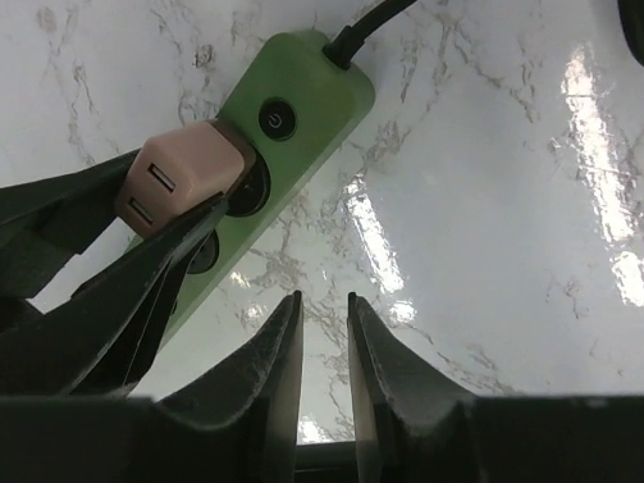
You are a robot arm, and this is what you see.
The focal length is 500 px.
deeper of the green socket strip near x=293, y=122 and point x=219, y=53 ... Point x=219, y=53
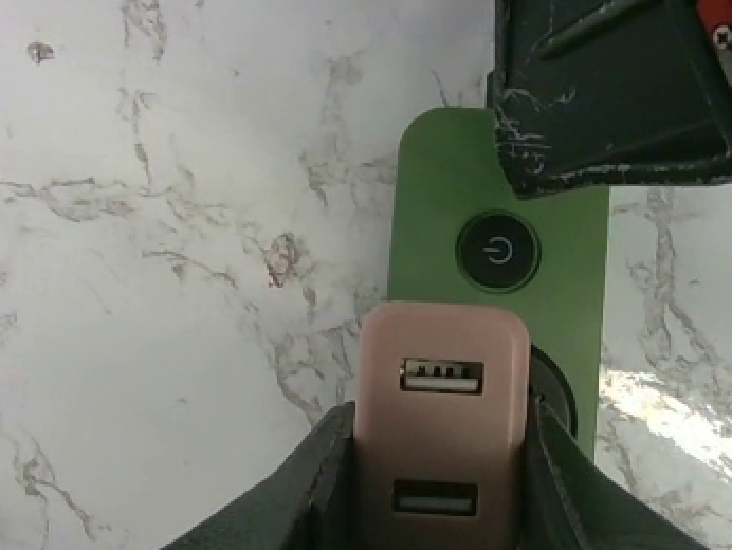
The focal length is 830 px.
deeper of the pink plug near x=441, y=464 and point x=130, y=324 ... Point x=130, y=324
